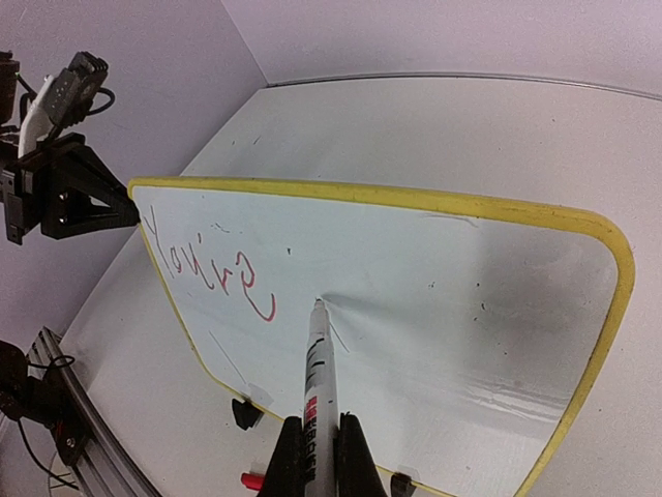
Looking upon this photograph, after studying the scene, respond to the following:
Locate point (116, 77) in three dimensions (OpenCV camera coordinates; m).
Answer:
(-0.386, -0.319, 0.531)

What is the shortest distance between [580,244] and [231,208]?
152 millimetres

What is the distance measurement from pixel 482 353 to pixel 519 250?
0.048 metres

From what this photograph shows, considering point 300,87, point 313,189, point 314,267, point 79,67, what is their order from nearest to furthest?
point 313,189 < point 314,267 < point 79,67 < point 300,87

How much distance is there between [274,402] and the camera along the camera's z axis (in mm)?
268

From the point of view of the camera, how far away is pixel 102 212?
0.251 meters

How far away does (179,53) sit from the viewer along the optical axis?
61.6 cm

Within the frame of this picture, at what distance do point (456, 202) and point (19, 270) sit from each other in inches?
26.62

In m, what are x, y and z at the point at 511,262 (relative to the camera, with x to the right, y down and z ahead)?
(0.059, 0.004, 0.103)

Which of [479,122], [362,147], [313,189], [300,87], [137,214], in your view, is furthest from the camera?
[300,87]

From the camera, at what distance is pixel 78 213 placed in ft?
0.807

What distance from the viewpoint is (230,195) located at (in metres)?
0.170

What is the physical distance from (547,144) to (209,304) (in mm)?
410

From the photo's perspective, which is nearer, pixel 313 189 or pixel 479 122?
pixel 313 189

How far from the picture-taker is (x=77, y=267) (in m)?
0.553

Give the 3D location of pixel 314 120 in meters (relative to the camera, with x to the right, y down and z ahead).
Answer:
(-0.016, -0.222, 0.588)

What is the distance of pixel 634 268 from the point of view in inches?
3.05

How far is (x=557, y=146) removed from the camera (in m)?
0.356

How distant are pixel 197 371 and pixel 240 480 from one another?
142mm

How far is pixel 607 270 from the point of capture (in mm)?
83

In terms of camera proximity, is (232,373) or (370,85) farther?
(370,85)

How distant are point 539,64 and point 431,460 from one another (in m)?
0.569

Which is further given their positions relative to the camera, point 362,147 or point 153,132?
point 153,132
